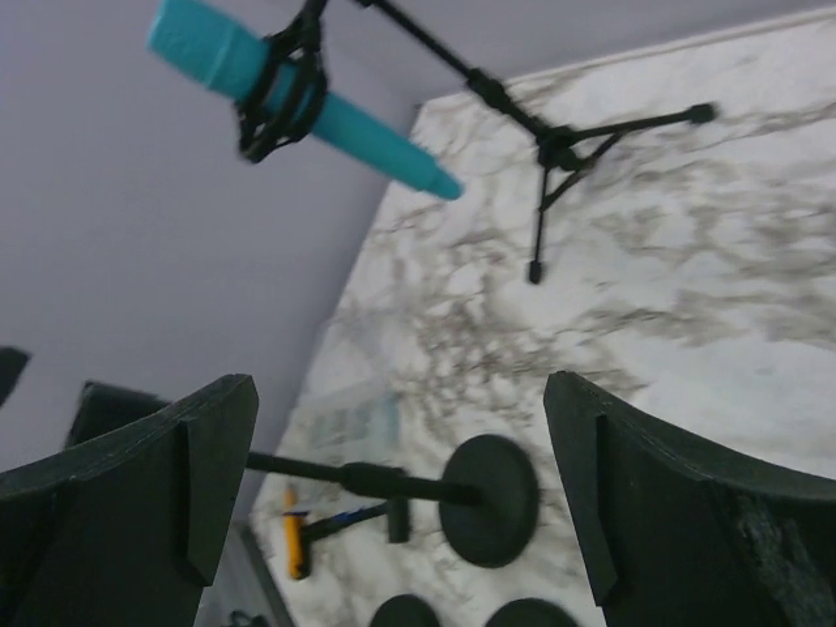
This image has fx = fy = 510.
- To put the blue microphone at pixel 192,35 at the image centre by sliding the object itself, should it move left or right?
- right
- To set a cup down right next to the blue microphone at pixel 192,35, which side of the image should it go on, right or left?
- left
